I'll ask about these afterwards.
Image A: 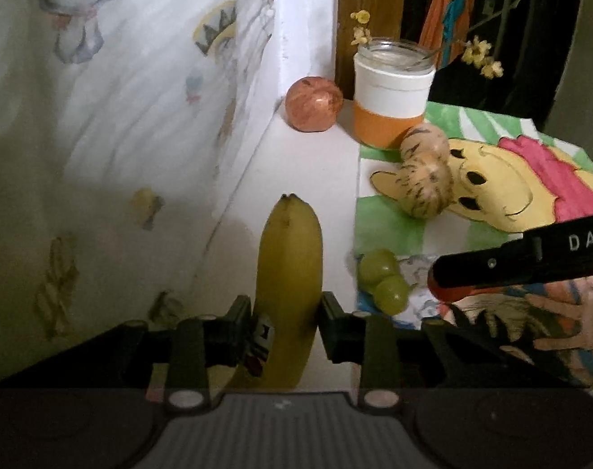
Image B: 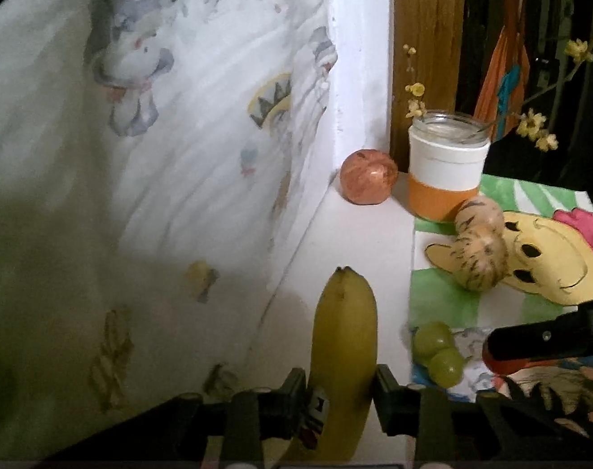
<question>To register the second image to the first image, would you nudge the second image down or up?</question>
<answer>Up.</answer>
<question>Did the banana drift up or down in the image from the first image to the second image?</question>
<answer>Down.</answer>
